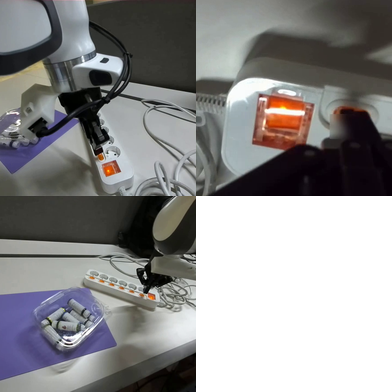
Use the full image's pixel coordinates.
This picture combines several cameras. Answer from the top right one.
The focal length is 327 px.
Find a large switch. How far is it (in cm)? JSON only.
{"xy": [283, 120], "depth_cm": 19.0}
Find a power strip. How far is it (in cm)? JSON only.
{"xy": [388, 90], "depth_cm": 19.3}
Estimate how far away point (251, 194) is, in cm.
9.7
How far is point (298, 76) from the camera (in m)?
0.187
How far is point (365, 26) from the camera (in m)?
0.204
